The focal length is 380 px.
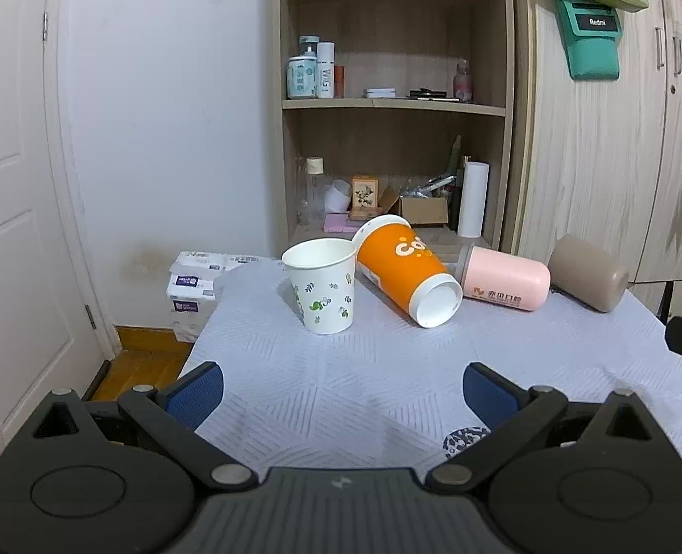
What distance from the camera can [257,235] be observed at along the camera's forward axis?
1.18 meters

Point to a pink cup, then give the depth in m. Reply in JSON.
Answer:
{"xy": [504, 279], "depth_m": 0.405}

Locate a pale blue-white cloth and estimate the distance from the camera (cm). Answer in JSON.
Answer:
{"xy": [385, 379], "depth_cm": 32.2}

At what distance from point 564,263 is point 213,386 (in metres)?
0.47

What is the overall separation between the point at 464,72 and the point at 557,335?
0.78 m

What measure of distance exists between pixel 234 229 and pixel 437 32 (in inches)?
33.65

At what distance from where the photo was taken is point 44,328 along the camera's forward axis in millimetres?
948

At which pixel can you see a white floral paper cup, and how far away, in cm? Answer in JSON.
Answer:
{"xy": [322, 285], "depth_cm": 34.9}

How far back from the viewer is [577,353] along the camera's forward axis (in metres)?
0.34

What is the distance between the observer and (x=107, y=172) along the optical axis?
1.08 metres

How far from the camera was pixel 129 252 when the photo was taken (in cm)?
122.0

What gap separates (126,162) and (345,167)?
73.8 cm

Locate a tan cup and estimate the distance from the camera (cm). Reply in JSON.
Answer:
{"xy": [587, 271], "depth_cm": 40.8}

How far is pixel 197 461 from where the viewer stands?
6.3 centimetres

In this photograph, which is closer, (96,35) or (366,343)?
(366,343)

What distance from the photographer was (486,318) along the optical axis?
1.329ft

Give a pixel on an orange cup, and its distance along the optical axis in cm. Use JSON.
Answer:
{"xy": [404, 271], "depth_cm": 39.2}

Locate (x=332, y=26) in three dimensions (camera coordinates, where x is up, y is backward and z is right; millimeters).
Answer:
(659, -831, -20)

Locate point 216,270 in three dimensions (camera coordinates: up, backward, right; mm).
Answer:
(18, -979, -337)

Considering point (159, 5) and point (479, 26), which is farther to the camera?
point (159, 5)

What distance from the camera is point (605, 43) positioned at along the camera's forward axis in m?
0.49

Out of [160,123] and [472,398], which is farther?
[160,123]
